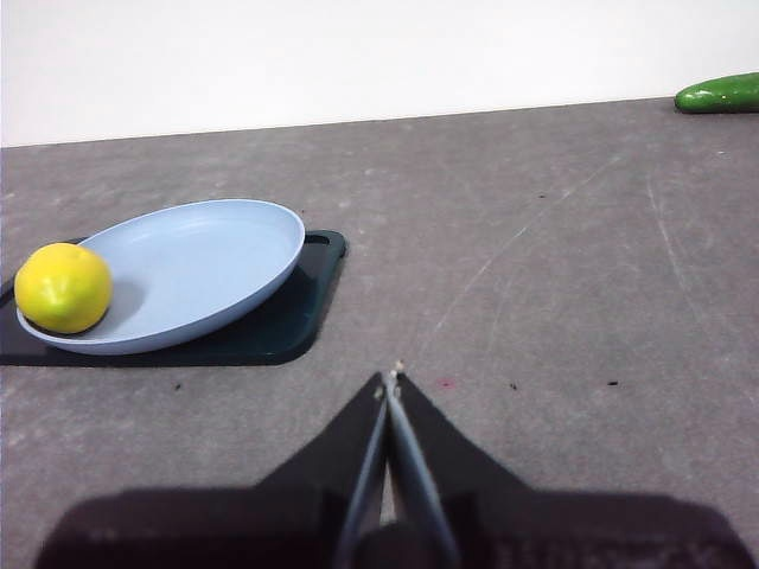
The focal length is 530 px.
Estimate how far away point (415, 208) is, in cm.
50.2
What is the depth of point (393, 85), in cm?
72.8
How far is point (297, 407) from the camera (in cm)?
30.0
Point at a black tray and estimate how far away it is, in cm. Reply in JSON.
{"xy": [267, 326], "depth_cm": 35.5}
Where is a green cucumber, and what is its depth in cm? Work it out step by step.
Pixel: (716, 93)
Opposite edges: (716, 78), (716, 113)
Apparent span = 113 - 78 = 35 px
Actual span ≈ 4.1 cm
Depth = focal length × actual span / apparent span = 530 × 4.1 / 35 = 62.1 cm
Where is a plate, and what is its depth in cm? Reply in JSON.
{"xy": [202, 267], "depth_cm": 42.0}
